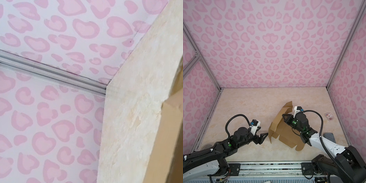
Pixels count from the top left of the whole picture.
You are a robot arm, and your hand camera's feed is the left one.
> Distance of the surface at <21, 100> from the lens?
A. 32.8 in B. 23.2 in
A
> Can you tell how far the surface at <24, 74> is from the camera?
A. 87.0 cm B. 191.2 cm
A
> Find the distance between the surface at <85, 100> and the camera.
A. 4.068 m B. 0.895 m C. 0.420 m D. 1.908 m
B
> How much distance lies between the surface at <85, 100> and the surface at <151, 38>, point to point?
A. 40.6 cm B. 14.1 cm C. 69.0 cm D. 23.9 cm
A
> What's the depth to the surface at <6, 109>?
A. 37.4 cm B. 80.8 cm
B
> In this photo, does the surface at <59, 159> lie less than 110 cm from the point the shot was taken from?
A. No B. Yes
B
